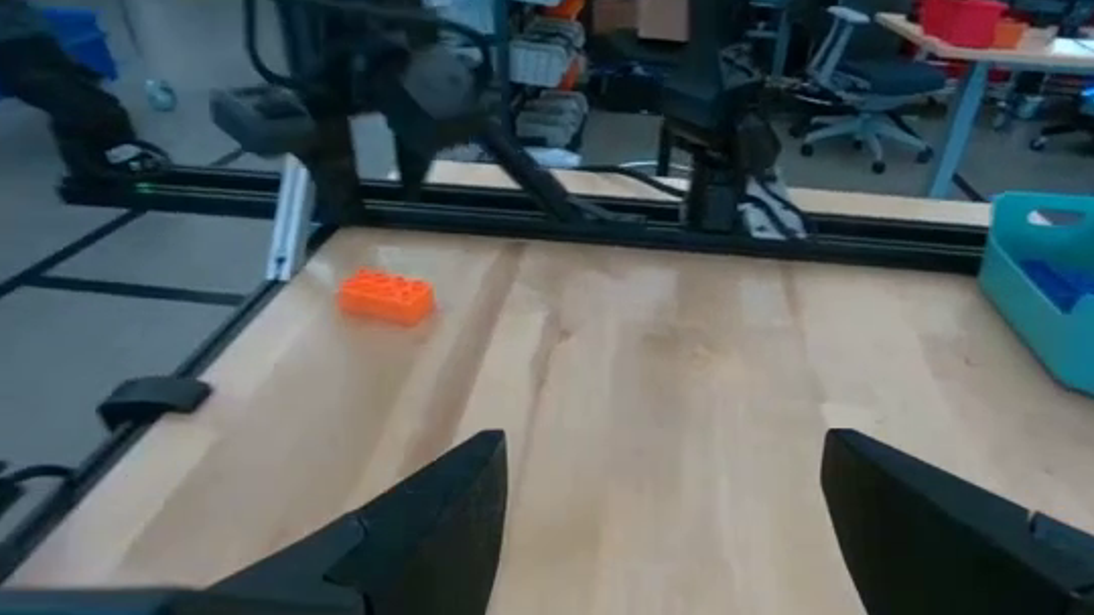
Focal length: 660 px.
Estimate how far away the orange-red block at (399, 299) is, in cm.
49.3
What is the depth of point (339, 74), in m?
0.381
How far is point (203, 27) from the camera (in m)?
3.327
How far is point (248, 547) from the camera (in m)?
0.325
